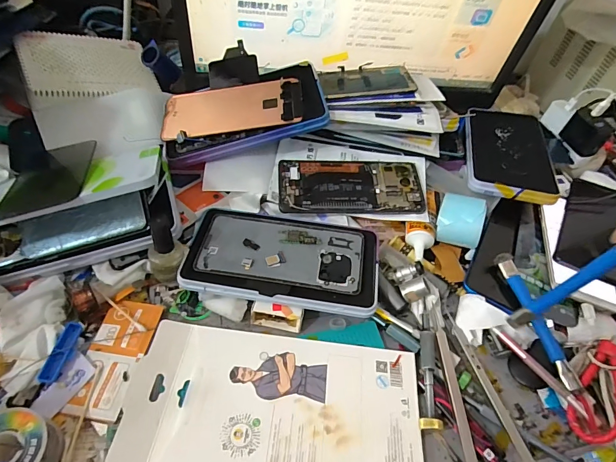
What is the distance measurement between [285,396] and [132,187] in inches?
8.70

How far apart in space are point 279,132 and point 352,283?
18.5cm

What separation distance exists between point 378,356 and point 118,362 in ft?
0.75

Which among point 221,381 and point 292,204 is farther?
point 292,204

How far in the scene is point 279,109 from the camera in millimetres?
421

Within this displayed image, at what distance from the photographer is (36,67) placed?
16.56 inches

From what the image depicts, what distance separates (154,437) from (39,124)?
1.195 ft

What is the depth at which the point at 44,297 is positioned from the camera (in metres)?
0.34

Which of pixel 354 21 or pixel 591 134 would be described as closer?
pixel 354 21

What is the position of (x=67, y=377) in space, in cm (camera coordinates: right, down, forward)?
(-20.1, 12.2, 31.1)

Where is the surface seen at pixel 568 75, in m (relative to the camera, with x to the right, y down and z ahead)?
(0.426, -0.253, 0.607)

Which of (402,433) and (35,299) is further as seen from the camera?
(35,299)

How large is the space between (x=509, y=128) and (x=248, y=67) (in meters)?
0.37

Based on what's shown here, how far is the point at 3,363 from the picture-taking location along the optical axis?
31.3 cm

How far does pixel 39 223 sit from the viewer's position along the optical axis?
35.4 centimetres

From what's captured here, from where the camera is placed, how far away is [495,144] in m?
0.51

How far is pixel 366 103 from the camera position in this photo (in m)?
0.44

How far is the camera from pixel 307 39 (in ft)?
1.51

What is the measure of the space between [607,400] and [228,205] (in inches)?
15.71

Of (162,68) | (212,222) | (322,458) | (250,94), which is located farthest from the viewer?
(162,68)

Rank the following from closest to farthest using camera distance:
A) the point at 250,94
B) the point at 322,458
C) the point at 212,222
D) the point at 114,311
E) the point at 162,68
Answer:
the point at 322,458 → the point at 114,311 → the point at 212,222 → the point at 250,94 → the point at 162,68

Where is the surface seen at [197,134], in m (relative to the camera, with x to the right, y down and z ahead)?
(-0.125, -0.109, 0.419)

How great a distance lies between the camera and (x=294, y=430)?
29.3 cm
